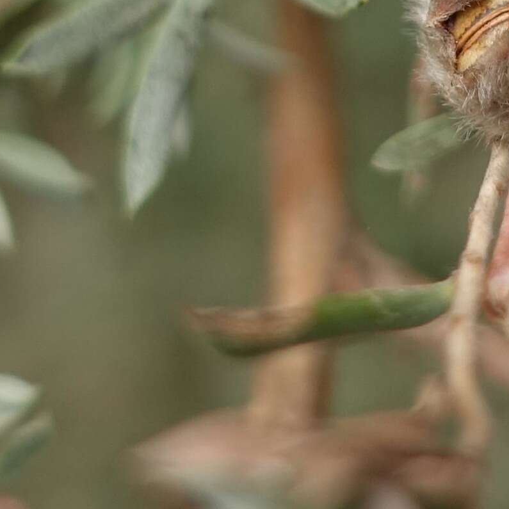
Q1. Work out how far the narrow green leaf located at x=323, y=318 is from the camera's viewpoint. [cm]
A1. 6.0 cm.

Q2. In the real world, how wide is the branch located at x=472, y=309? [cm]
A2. 0.1 cm.

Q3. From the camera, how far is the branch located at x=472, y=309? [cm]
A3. 6.0 cm.

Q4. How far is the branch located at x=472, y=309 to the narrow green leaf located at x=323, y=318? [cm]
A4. 0.5 cm.

